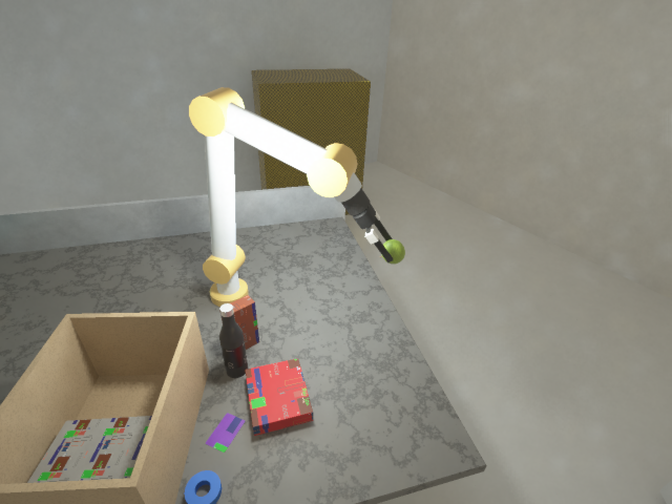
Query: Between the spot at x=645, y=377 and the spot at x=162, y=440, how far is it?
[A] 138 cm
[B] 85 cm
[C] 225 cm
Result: [C] 225 cm
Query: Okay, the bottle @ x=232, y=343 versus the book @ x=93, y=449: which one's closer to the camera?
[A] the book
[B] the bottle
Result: [A] the book
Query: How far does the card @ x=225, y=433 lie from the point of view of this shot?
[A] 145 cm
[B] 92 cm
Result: [B] 92 cm
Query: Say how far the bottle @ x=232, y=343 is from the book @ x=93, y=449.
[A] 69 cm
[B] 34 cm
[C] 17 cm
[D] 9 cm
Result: [B] 34 cm
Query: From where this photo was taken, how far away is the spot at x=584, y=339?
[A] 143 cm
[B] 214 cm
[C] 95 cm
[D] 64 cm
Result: [B] 214 cm
